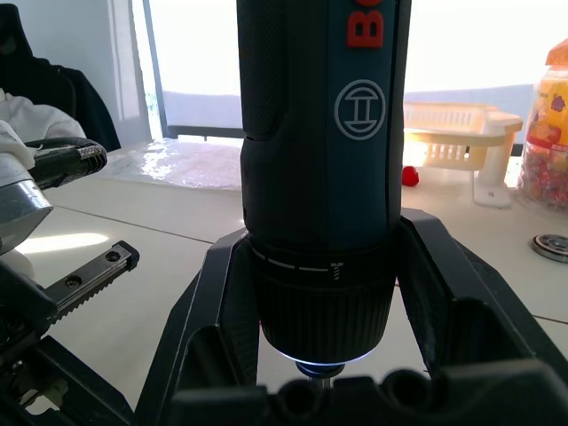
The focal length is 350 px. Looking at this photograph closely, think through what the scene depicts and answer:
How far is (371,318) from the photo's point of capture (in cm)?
8.8

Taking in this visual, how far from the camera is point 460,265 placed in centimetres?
6.7

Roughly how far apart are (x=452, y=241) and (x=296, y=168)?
3.7 cm

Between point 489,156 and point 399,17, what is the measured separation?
448 millimetres

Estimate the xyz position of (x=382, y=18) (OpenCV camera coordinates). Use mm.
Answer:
(18, -37, 64)

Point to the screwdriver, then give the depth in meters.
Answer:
(319,133), 0.068 meters

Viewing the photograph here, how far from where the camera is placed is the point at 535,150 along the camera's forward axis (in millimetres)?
392

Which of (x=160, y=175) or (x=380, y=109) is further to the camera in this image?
(x=160, y=175)

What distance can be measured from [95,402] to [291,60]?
0.124 meters

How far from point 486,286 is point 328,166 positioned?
3.8 centimetres

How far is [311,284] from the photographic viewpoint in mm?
79

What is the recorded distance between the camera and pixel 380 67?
0.067 metres

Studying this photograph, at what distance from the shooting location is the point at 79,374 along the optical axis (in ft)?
0.387

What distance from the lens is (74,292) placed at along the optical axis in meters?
0.136

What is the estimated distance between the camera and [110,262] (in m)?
0.156

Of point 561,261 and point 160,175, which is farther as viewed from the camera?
point 160,175

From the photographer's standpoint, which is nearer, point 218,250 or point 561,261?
point 218,250

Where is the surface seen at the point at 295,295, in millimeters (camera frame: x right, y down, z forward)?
(2, 19, 81)
